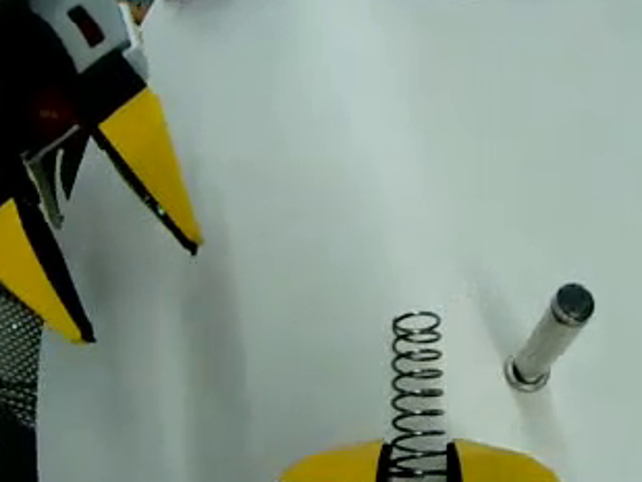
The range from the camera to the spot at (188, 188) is 23.0 centimeters.
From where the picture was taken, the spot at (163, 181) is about 12.4 centimeters away.
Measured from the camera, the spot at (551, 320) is 10.2 centimeters away.
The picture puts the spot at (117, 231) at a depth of 22.2 centimeters.
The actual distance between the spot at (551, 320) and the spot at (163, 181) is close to 11.6 centimeters.
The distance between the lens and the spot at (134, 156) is 12.2 centimeters.
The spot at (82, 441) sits 15.9 centimeters from the camera.
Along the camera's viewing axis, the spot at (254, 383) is 16.2 centimeters out.
